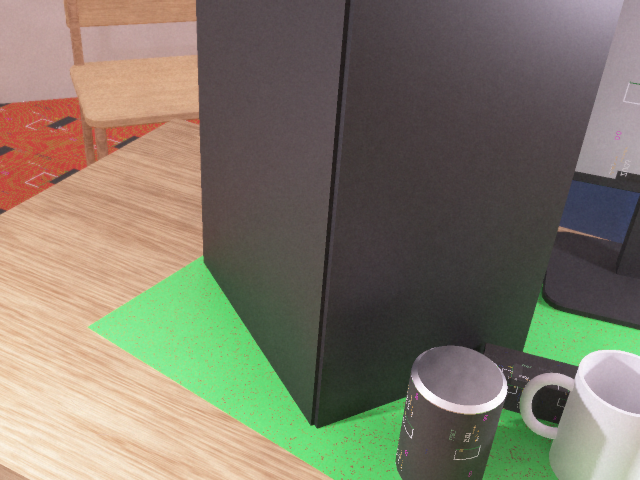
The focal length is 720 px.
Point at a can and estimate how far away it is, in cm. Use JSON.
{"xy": [450, 415], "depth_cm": 53.0}
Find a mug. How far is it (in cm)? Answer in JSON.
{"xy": [592, 422], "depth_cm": 56.4}
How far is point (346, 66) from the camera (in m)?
0.47
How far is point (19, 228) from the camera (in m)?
0.89
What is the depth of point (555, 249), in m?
0.90
